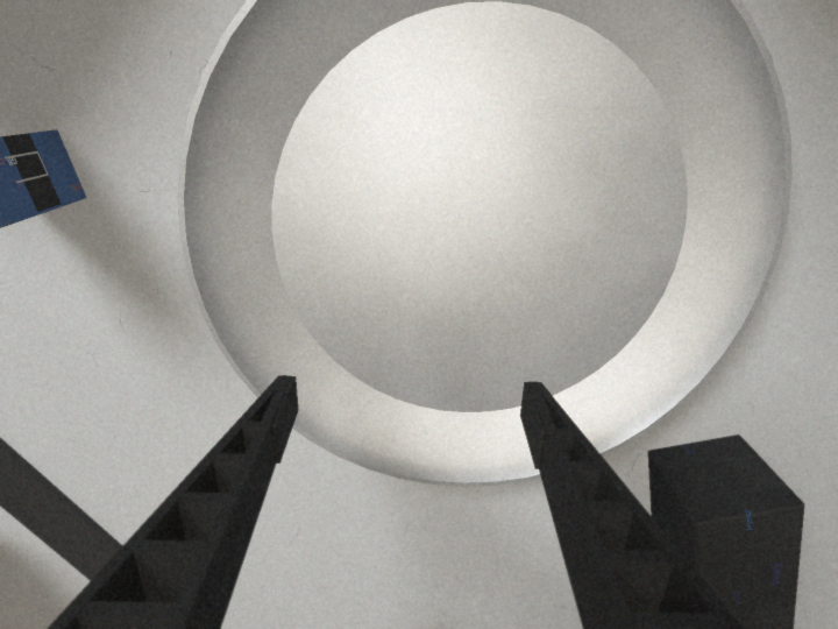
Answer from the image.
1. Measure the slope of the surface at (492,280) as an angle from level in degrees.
0 deg
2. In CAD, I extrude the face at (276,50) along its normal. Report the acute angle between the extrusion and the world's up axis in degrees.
26 deg
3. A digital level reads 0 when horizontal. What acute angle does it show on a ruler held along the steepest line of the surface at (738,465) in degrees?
90 deg
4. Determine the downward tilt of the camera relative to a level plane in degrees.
67 deg
